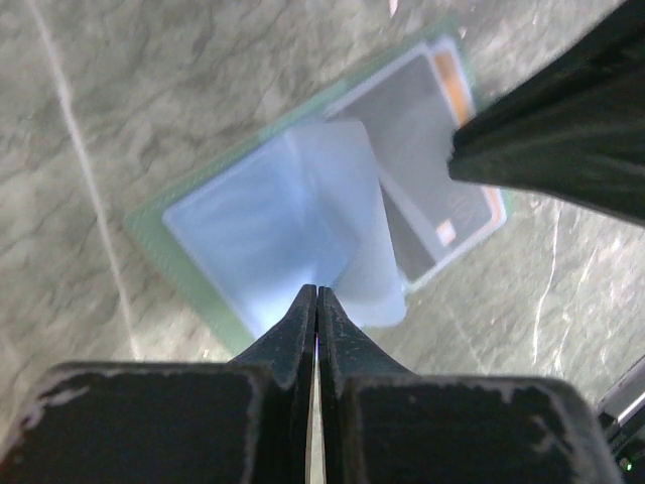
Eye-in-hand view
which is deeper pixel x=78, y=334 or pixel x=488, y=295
That's pixel x=488, y=295.
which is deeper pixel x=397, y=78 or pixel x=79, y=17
That's pixel x=397, y=78.
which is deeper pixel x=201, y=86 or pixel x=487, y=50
That's pixel x=487, y=50.
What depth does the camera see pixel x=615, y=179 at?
Pixel x=615, y=179 sits about 10.3 centimetres away.
